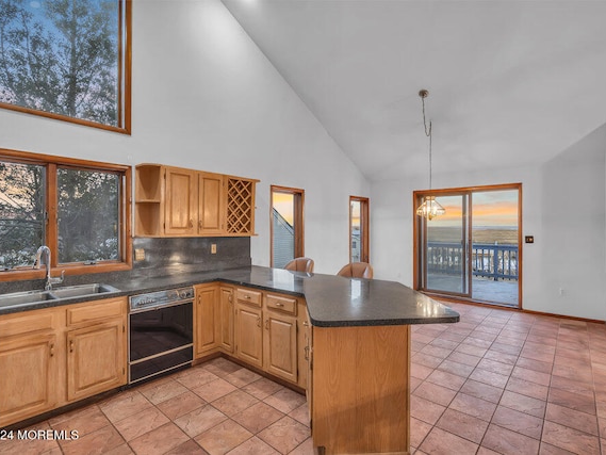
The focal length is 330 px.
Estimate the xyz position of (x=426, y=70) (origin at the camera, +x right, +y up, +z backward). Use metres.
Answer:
(1.45, 1.83, -3.84)

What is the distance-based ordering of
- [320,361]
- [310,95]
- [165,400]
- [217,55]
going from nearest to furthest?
[320,361] → [165,400] → [217,55] → [310,95]

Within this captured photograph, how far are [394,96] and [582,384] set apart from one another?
3.65 metres

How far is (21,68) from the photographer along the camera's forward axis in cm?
288

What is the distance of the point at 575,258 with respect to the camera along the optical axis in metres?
4.60

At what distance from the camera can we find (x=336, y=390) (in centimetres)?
198

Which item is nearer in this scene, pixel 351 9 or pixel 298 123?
pixel 351 9

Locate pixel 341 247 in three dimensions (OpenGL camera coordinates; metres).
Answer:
(0.69, -0.36, -5.94)

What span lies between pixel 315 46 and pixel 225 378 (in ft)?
12.6

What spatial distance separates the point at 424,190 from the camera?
6.12m

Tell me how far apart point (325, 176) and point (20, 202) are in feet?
12.9

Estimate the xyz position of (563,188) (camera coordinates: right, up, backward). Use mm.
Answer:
(3774, 571, -4687)

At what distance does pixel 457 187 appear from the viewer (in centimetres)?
574

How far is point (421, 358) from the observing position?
342 centimetres

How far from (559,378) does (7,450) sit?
13.9 ft

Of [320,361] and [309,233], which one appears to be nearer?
[320,361]

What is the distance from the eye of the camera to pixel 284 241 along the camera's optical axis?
506 cm

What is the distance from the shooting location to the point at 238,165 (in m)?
4.33

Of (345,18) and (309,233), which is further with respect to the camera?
(309,233)

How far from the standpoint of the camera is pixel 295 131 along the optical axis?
16.7ft

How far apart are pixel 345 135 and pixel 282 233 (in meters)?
1.99

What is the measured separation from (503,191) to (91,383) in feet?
19.8

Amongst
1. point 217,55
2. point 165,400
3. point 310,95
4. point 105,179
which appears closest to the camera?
point 165,400
